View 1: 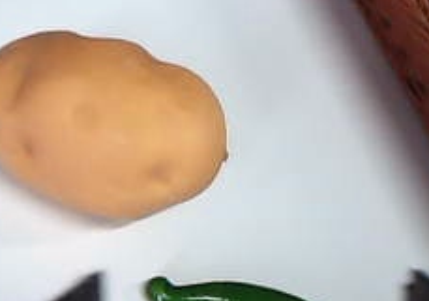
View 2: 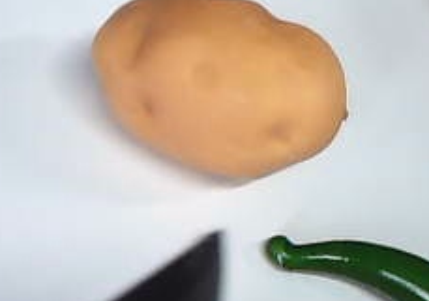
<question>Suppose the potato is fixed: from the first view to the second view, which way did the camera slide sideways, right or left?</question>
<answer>Left.</answer>
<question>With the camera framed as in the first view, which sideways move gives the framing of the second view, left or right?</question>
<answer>Left.</answer>
